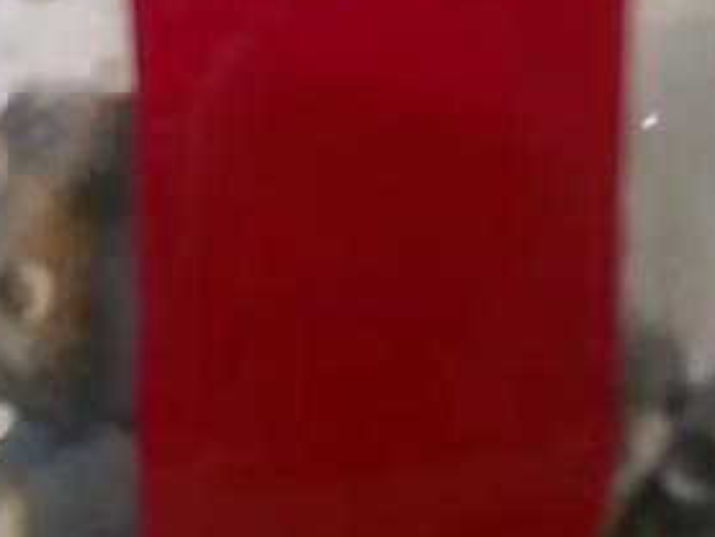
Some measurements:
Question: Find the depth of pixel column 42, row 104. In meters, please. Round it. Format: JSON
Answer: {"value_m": 0.15}

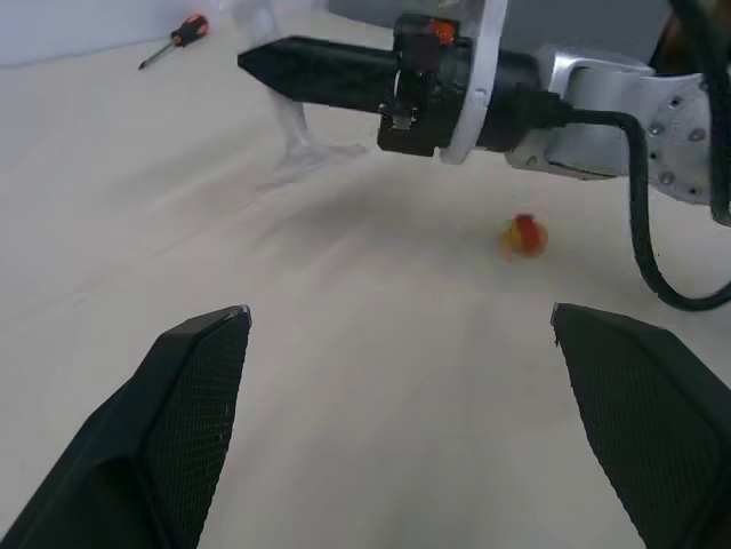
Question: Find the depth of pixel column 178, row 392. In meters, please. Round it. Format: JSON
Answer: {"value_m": 0.07}

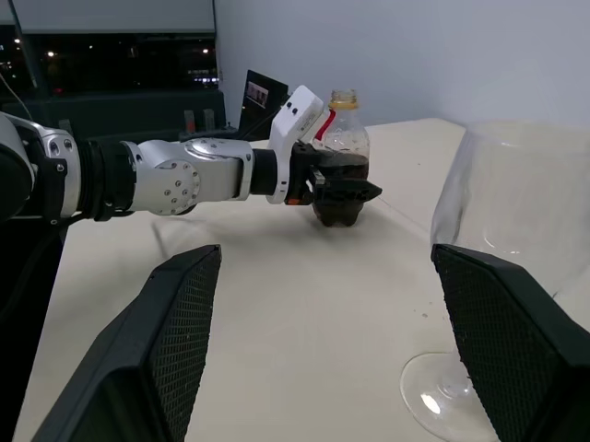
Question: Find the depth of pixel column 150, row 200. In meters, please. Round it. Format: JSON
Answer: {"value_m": 0.31}

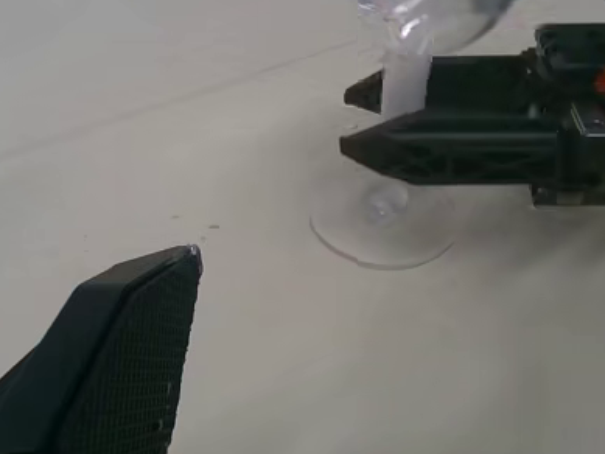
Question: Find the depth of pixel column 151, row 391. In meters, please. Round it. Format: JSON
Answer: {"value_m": 0.08}

